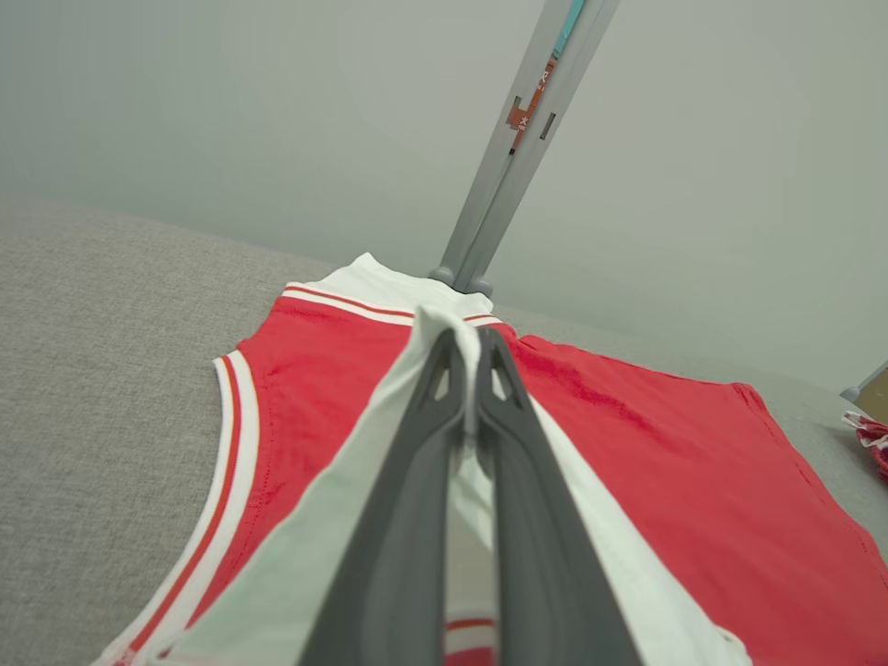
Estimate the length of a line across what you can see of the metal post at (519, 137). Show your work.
Actual size ≈ 7.8 cm
Opposite edges: (494, 126), (546, 149)
Size in pixels = √((546 - 494)² + (149 - 126)²) = 57 px
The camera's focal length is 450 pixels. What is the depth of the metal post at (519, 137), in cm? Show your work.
Depth = focal length · actual size / size in pixels = 450 · 7.8 / 57 = 61.6 cm
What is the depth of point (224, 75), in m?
0.513
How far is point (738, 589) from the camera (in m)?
0.230
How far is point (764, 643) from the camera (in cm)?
21.2
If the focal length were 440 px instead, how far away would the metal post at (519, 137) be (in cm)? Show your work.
Depth = focal length · actual size / size in pixels = 440 · 7.8 / 57 = 60.2 cm
